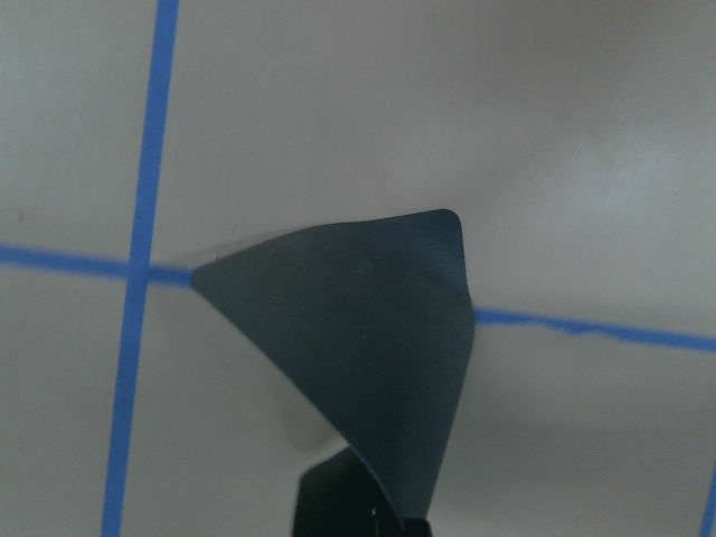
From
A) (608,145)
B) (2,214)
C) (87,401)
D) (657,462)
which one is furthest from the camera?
(657,462)

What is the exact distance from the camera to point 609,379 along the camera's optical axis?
1.100 ft

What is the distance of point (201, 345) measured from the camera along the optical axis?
11.16 inches

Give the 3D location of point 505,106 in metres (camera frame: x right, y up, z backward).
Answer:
(0.085, 0.093, -0.299)

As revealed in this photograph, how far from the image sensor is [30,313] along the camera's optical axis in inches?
10.42

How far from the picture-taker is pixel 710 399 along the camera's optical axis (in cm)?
35.3

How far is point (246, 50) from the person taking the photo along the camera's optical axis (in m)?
0.267

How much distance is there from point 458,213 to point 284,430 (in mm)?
162

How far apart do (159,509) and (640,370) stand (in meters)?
0.310

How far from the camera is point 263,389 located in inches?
11.55

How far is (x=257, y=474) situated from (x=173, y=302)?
11.2 centimetres

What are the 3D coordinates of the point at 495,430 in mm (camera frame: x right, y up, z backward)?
(86, -102, -323)

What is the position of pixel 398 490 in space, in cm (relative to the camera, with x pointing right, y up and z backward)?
(1.2, -6.8, -15.6)

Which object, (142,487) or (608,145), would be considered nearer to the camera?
(142,487)

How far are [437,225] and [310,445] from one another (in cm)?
14.9

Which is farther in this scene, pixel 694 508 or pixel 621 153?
pixel 694 508

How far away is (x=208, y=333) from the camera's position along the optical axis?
0.930 feet

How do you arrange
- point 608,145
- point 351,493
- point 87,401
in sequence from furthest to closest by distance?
point 608,145 → point 87,401 → point 351,493

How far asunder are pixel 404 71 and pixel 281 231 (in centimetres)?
11.1

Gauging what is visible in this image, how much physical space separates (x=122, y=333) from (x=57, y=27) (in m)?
0.155

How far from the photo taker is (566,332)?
325 mm

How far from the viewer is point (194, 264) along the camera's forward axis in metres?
0.277

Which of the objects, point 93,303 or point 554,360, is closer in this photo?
point 93,303
